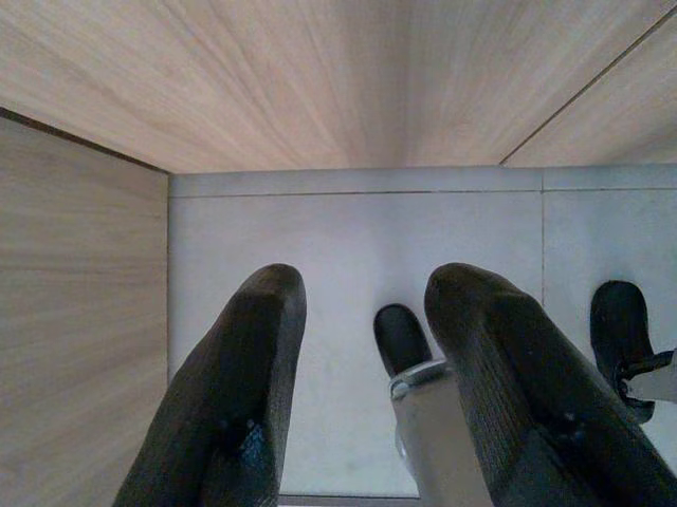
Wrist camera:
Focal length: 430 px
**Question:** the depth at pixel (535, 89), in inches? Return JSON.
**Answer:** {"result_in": 12.8}

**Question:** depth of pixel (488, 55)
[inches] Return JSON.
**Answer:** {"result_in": 10.6}

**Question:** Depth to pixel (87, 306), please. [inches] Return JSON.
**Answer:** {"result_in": 19.6}

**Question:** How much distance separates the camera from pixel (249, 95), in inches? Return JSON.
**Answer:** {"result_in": 13.4}

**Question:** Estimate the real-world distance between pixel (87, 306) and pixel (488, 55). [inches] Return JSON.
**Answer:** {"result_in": 19.2}

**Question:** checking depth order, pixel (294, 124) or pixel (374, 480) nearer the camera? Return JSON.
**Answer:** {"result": "pixel (294, 124)"}

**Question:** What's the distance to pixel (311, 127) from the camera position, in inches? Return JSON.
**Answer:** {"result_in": 16.8}

